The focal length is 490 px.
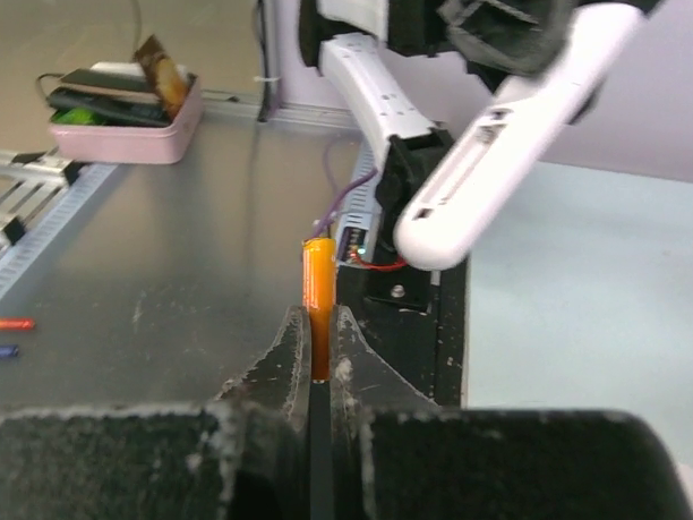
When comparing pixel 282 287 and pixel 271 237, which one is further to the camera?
pixel 271 237

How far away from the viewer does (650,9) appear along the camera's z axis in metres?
0.251

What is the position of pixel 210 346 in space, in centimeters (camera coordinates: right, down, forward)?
(-13.6, 8.6, 47.8)

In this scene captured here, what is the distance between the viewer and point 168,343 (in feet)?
1.564

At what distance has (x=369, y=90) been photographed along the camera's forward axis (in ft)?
1.755

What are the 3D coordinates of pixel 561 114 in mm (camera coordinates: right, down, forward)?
(87, -59, 201)

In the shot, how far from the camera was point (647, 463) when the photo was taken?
32mm

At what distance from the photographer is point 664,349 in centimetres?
50.9

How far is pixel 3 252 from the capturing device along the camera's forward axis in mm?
554

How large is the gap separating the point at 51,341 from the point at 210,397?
0.179 meters

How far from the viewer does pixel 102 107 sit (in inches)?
26.27

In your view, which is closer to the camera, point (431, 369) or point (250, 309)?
point (431, 369)

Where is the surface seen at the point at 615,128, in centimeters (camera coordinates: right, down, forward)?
(41.5, -20.3, 76.8)

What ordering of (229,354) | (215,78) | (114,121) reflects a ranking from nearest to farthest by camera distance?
(229,354) < (114,121) < (215,78)

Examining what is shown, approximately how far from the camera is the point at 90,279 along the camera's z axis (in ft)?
1.741

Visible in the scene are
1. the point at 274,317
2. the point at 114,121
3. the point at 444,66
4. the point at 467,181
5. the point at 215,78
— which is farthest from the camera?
the point at 215,78

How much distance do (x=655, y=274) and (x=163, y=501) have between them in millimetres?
670

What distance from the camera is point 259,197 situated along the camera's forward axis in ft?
2.128

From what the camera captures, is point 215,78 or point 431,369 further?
point 215,78

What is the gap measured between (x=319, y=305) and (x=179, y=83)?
67.6cm

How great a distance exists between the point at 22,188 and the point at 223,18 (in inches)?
22.82

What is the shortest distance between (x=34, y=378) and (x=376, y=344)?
0.326 m

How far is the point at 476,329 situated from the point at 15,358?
461 millimetres
